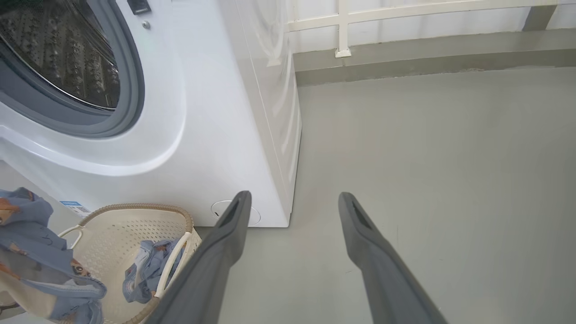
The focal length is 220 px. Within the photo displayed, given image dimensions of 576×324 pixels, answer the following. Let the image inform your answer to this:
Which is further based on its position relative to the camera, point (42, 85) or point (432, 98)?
point (432, 98)

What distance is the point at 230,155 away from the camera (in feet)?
1.145

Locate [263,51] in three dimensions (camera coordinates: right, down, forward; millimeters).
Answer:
(-37, -167, 343)

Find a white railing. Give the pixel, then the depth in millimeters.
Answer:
[342, 27], 929 millimeters

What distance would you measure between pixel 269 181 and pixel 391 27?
105.4 cm

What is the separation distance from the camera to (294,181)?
58.6cm

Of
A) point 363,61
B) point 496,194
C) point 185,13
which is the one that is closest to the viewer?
point 185,13

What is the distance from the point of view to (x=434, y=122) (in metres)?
0.693

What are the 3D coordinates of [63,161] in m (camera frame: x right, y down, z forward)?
(-0.433, 0.003, 0.416)

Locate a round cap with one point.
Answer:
(218, 208)

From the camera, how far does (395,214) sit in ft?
1.618

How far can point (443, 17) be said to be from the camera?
96.8cm

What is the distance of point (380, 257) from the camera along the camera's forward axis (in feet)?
0.225

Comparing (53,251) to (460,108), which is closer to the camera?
(53,251)

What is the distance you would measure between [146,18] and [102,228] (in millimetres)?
467

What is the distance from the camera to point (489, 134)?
61.5cm

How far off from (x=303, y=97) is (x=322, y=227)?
619mm

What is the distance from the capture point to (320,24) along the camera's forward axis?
933 mm

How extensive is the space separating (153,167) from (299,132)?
0.437 meters
